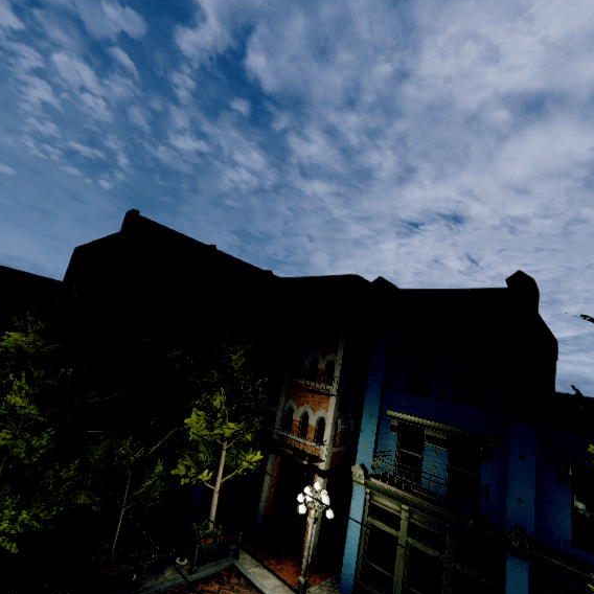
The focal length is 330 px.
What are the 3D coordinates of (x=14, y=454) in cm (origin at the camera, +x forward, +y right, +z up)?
(849, -700, -386)

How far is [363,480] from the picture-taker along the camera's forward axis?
12.4 meters

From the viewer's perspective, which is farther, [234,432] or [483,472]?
[234,432]

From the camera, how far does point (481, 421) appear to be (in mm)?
10794

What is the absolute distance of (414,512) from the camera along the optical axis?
11.4 meters

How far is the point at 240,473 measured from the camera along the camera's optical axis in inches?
542

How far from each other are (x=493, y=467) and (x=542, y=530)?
5.64ft

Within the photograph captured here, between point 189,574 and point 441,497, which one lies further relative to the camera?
point 189,574

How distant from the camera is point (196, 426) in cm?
1152

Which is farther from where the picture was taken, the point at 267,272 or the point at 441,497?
the point at 267,272

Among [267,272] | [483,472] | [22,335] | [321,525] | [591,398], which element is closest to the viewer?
[22,335]

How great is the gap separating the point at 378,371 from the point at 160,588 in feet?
32.7

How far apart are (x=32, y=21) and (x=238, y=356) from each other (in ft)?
372

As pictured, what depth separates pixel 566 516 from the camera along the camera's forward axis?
8962mm

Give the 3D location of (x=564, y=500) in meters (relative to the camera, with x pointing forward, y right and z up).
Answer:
(9.06, 7.18, -5.43)

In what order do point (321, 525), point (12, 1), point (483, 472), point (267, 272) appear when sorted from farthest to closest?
point (12, 1) → point (267, 272) → point (321, 525) → point (483, 472)

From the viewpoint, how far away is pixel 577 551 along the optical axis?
8.66m

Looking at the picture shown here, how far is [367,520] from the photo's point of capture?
485 inches

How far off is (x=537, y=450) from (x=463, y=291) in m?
5.11

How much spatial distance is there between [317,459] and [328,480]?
5.97ft

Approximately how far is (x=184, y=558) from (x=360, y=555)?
6.22 m

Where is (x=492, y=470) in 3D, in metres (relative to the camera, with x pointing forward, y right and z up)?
(10.29, 5.96, -5.24)

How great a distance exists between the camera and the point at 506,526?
9.54 meters
